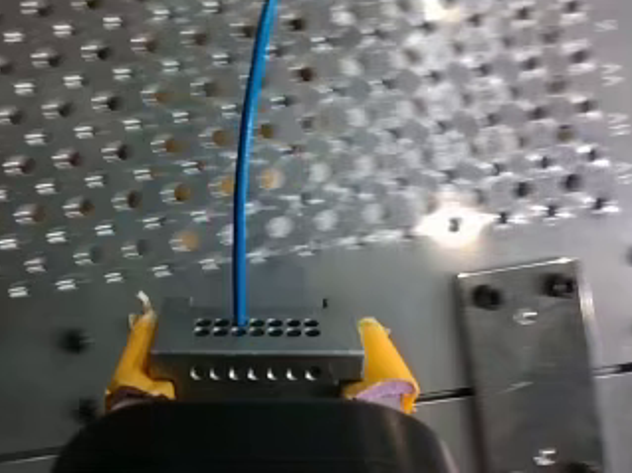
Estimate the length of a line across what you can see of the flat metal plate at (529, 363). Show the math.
True size ~ 4.8 cm
Opposite edges: (468, 378), (588, 363)
Apparent size = sqrt((588 - 468)**2 + (378 - 363)**2) = 121 px
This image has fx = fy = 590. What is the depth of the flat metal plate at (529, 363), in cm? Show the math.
Depth = focal length * true size / apparent size = 590 * 4.8 / 121 = 23.4 cm
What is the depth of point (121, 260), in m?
0.246
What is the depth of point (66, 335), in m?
0.248
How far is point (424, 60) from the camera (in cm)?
24.1
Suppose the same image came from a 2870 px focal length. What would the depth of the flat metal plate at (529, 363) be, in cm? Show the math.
Depth = focal length * true size / apparent size = 2870 * 4.8 / 121 = 113.9 cm
